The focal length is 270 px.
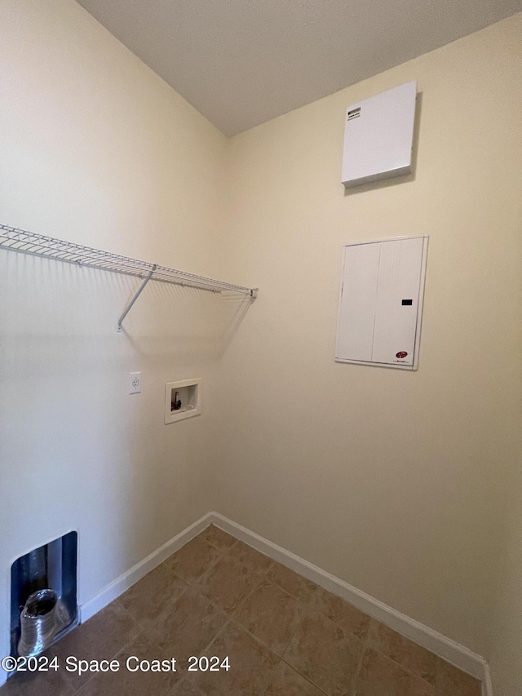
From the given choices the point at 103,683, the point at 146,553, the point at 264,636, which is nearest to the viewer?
the point at 103,683

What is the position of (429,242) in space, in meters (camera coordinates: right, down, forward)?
(0.75, -0.47, 1.21)

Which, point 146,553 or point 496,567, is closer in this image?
point 496,567

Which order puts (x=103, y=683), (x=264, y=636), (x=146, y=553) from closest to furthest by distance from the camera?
1. (x=103, y=683)
2. (x=264, y=636)
3. (x=146, y=553)

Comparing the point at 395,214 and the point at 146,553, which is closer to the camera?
the point at 395,214

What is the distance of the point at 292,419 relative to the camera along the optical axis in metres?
1.61

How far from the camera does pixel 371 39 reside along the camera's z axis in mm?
1151

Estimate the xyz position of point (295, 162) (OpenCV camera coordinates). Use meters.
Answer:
(0.20, -1.07, 1.56)

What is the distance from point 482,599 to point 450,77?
7.22 feet

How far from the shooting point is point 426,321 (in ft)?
4.00

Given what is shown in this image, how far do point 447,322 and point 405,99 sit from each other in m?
0.99

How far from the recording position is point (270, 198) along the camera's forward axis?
1.66 metres

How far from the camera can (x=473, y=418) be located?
113 cm

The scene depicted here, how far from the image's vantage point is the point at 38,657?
112cm

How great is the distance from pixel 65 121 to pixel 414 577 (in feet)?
8.23

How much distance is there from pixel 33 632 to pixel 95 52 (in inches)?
94.6

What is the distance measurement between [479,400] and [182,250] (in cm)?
166

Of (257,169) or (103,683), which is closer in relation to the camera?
(103,683)

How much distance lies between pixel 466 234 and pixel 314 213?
728mm

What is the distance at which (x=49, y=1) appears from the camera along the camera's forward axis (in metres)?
1.01

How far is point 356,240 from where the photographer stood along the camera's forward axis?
1.38 meters

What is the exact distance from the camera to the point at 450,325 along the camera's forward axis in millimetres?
1168

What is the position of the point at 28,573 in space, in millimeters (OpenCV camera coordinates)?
(-986, 953, 1143)
